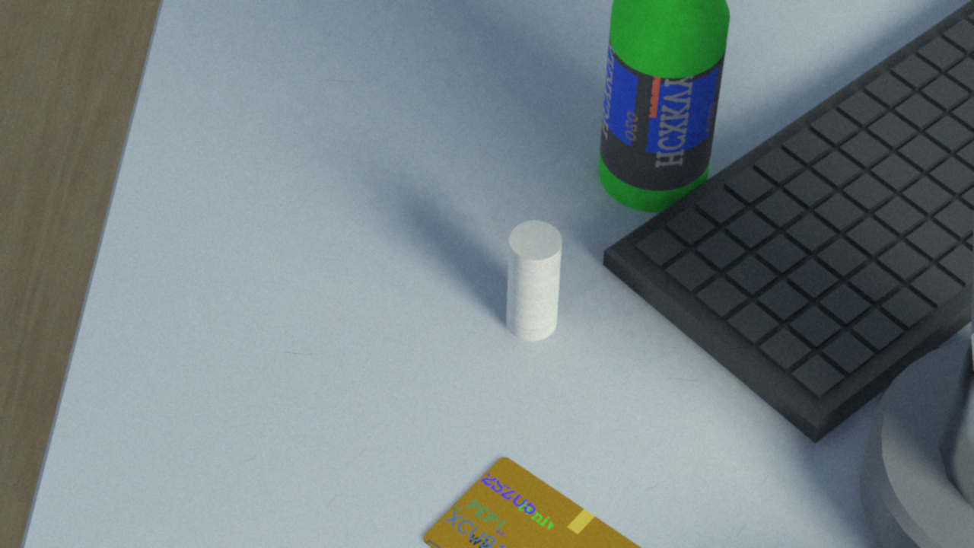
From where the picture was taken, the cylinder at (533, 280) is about 88.0 cm away.
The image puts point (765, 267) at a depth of 91.9 cm.
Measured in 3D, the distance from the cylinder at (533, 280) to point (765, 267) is 11.0 cm.
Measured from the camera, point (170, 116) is 99.7 cm away.
